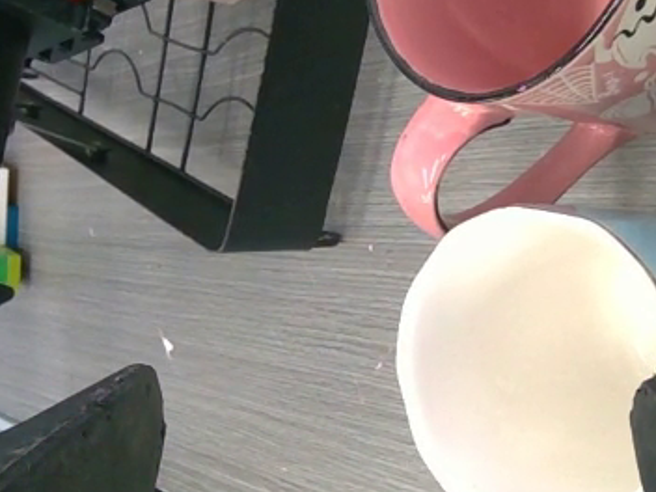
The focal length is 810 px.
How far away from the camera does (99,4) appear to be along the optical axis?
0.317m

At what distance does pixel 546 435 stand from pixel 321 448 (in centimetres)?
22.5

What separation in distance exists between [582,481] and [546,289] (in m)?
0.050

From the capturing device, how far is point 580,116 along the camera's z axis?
0.214 meters

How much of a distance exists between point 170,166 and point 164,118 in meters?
0.062

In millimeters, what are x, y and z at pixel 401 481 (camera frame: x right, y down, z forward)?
(35, 112, 377)

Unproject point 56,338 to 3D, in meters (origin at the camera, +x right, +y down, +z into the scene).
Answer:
(-0.210, 0.073, 0.652)

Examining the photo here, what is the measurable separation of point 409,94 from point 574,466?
0.690ft

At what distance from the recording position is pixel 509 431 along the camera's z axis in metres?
0.214

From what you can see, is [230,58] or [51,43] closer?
[51,43]

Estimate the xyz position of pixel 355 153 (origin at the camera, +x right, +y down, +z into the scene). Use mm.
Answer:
(14, -44, 393)

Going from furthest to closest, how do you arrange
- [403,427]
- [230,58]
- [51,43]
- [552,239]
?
[230,58], [403,427], [51,43], [552,239]

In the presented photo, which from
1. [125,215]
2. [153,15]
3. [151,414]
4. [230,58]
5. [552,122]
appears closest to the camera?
[151,414]

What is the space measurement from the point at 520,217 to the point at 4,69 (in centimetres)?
20.8

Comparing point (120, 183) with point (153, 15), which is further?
point (153, 15)

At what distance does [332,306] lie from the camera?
0.409 metres

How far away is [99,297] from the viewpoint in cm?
59.6

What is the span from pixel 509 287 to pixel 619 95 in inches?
2.22

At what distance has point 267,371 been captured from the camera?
17.75 inches

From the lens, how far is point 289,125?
0.340m

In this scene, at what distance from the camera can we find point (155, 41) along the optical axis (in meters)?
0.523

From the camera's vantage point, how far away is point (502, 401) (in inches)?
8.59

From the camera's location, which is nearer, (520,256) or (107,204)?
(520,256)
